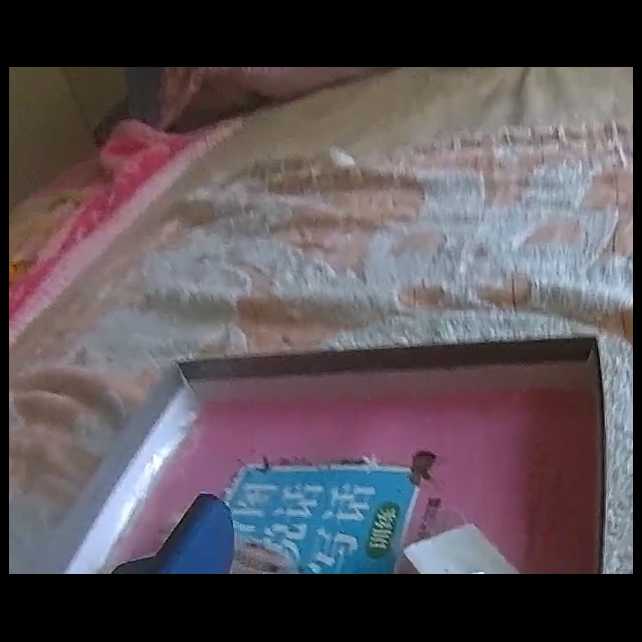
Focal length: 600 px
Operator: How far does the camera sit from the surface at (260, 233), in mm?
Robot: About 672 mm.
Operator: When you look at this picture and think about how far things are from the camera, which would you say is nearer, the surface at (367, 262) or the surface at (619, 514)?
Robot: The surface at (619, 514).
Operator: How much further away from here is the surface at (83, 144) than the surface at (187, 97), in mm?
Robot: About 1519 mm.
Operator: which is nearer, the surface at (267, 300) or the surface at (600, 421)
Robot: The surface at (600, 421).
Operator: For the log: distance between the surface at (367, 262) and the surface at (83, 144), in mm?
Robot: About 2788 mm.
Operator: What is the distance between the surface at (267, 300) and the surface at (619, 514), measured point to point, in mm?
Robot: About 355 mm.
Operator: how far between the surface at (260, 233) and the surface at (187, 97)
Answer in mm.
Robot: About 825 mm.
